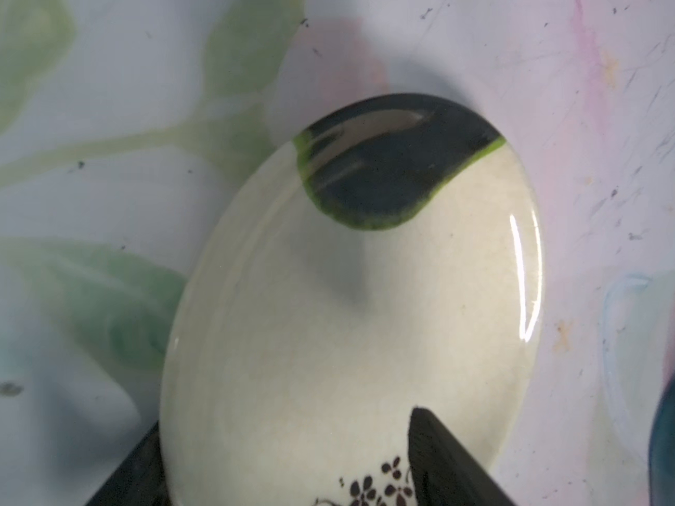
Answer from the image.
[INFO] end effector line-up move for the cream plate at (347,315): 17 mm to the right and 8 mm up
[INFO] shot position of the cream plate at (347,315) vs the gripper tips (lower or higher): higher
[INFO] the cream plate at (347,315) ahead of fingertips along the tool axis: 28 mm
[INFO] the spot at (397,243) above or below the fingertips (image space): above
